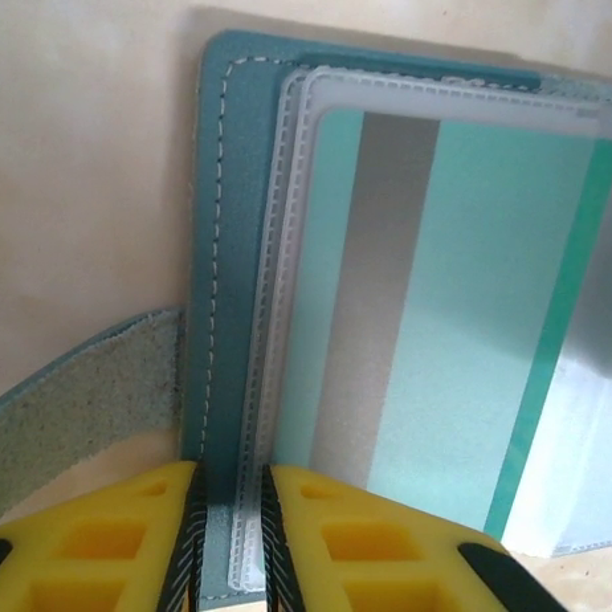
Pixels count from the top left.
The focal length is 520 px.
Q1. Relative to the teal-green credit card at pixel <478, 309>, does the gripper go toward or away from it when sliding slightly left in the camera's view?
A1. away from

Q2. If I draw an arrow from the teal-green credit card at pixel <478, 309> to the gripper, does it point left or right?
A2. left

